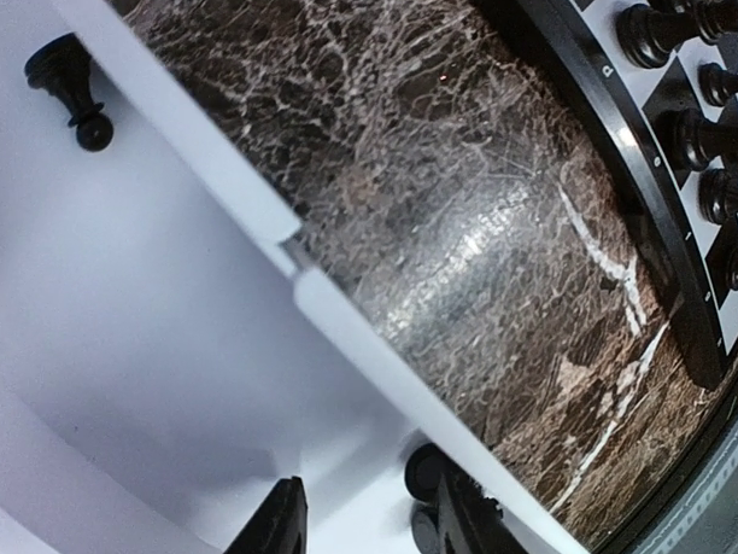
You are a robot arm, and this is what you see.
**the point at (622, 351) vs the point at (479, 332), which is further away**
the point at (622, 351)

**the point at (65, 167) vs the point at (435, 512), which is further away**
the point at (435, 512)

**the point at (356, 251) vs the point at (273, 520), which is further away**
the point at (356, 251)

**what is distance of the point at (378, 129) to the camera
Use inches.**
3.6 in

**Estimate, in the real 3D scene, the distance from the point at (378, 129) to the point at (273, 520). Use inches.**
3.4 in

